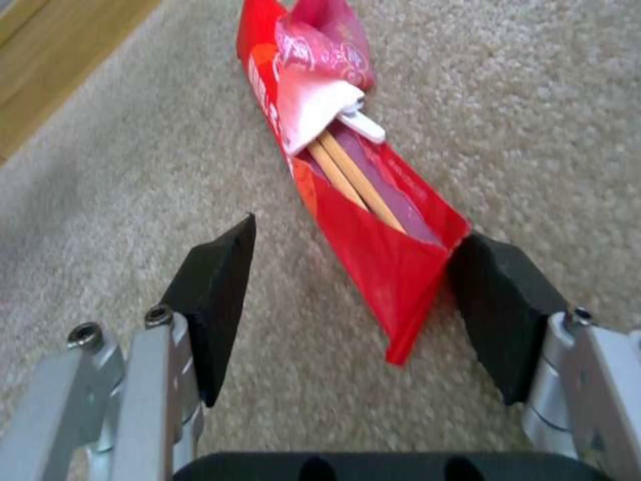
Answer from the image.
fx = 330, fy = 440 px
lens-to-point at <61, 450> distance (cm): 6
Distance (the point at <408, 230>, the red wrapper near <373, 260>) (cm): 2
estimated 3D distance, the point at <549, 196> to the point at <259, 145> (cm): 16
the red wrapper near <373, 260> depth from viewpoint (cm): 13
